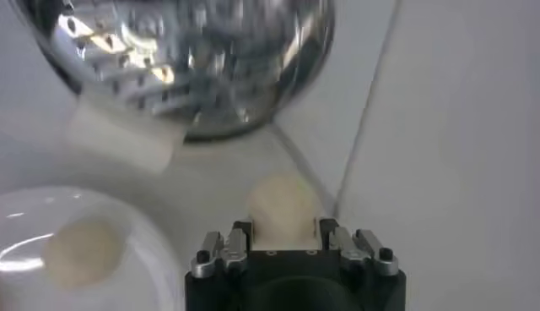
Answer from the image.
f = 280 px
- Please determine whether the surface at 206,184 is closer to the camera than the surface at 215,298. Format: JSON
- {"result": false}
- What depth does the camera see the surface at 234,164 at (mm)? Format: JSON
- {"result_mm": 439}
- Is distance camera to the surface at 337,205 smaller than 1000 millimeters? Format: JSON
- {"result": true}
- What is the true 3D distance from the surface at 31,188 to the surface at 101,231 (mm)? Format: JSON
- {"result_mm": 91}
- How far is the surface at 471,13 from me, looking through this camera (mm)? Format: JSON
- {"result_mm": 730}
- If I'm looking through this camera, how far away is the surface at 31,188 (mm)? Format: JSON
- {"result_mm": 324}
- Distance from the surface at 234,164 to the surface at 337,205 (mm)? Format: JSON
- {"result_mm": 197}
